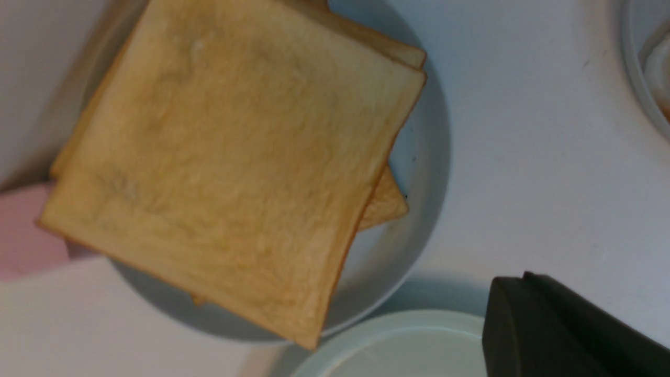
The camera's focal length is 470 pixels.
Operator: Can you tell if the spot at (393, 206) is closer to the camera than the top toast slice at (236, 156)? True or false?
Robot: false
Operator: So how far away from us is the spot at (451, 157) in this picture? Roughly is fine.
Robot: 0.24 metres
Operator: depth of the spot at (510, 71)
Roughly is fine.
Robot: 0.27 metres
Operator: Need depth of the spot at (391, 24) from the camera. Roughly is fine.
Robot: 0.25 metres
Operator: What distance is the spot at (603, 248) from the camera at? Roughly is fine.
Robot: 0.25 metres
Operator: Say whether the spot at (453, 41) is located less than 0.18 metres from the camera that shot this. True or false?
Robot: false
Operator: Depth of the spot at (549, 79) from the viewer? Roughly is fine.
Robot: 0.26 metres
